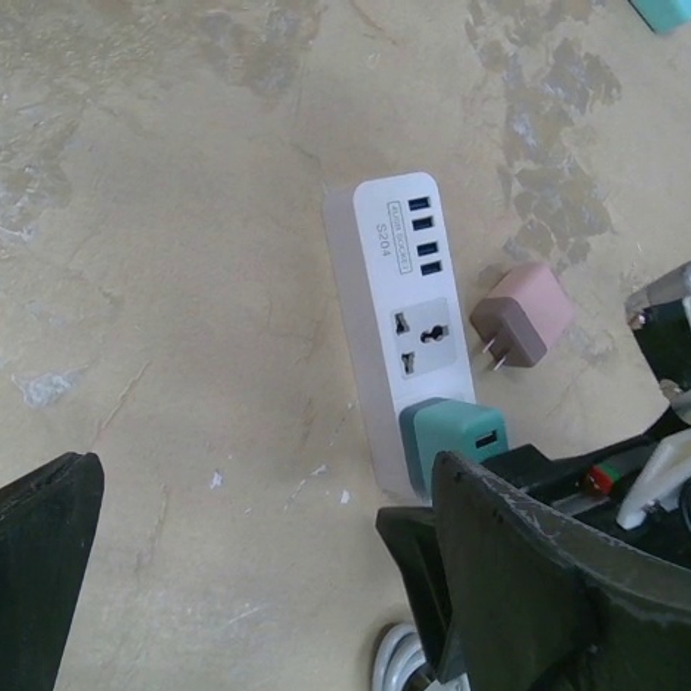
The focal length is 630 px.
Which border of the frame, left or right, lies nearest the plug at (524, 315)?
Right.
Bucketing x into two bins where bin 0 is the left half, which does the plug fall in, column 1 or column 0?
Column 1.
